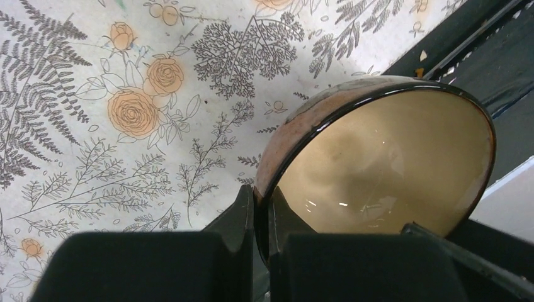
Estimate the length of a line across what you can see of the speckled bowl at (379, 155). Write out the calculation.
Real size ≈ 12.1 cm
Opposite edges: (257, 173), (494, 145)
Size in pixels = √((494 - 257)² + (173 - 145)²) = 239 px
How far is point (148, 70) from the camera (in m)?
0.204
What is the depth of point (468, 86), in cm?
21.9
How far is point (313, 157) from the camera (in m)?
0.175
